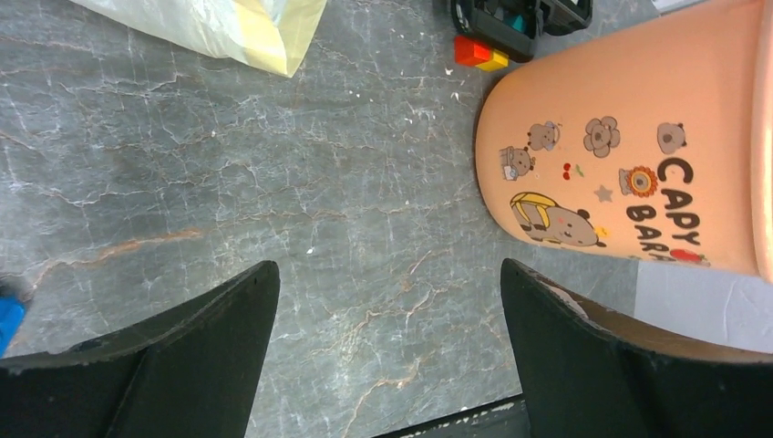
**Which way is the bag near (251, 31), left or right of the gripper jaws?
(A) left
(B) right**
A

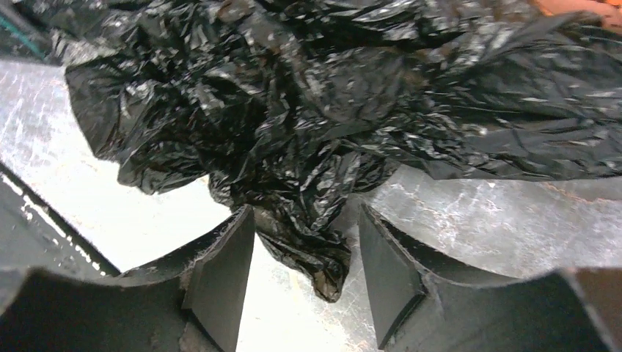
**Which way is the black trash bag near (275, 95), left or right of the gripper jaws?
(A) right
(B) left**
B

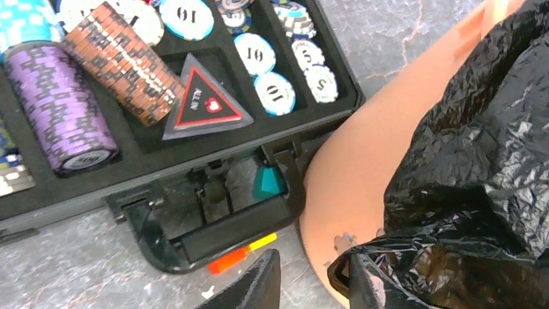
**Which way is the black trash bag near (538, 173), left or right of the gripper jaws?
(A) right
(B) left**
A

